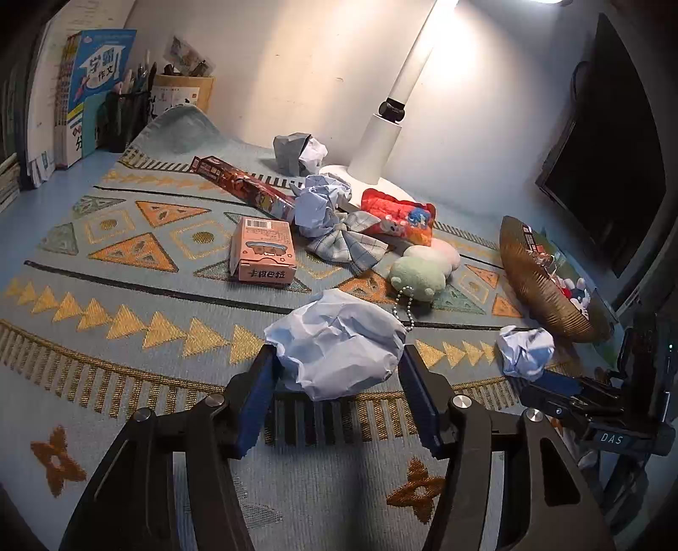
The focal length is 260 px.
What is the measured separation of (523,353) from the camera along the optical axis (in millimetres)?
186

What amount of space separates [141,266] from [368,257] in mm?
185

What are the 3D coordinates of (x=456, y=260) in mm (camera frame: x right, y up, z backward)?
(135, 25, -269)

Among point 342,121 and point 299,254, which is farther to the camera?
point 342,121

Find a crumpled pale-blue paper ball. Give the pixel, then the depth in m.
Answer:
(337, 341), 0.114 m

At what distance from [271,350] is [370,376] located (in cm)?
4.5

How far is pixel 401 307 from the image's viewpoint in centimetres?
21.8

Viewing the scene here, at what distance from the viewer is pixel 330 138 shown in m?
0.390

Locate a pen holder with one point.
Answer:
(123, 119)

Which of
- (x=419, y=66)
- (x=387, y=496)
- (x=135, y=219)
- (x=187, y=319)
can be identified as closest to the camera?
(x=387, y=496)

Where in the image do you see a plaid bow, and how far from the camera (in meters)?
(345, 242), 0.231 meters

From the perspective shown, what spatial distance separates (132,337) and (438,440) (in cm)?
16.1

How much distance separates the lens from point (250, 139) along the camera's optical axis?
371mm

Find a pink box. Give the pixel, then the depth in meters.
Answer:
(263, 250), 0.179 meters

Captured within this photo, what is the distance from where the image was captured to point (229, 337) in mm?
145

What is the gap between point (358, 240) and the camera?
23.2cm

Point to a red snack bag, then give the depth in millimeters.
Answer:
(398, 216), 266 millimeters

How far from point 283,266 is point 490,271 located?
327 millimetres

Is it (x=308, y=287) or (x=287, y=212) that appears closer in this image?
(x=308, y=287)

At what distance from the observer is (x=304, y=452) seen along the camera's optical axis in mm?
112

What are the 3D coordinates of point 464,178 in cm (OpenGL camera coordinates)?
(26.5, 21.7, -45.9)

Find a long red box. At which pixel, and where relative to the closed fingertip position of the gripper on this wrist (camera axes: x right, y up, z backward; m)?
(242,187), offset (-0.099, 0.137, -0.120)

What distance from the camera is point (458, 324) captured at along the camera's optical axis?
23.0 cm
